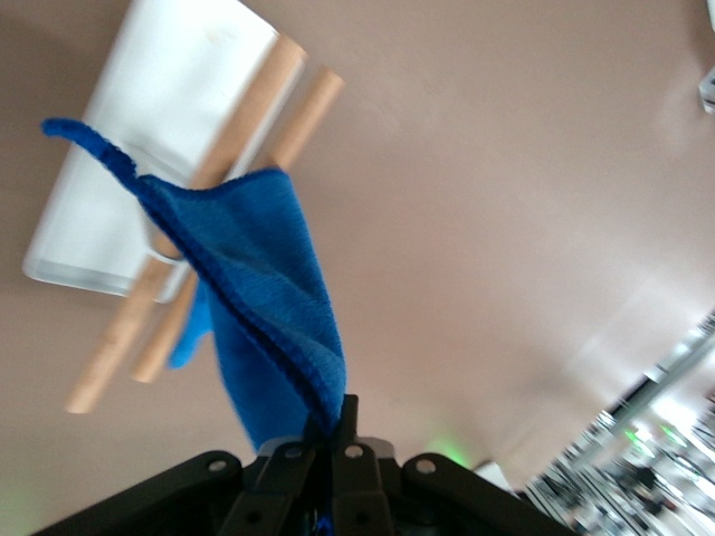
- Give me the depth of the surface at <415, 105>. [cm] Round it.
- Around 40 cm
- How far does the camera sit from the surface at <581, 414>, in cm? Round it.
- Around 152 cm
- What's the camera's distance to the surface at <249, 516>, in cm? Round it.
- Around 9 cm
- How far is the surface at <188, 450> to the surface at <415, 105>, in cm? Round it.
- Around 48 cm
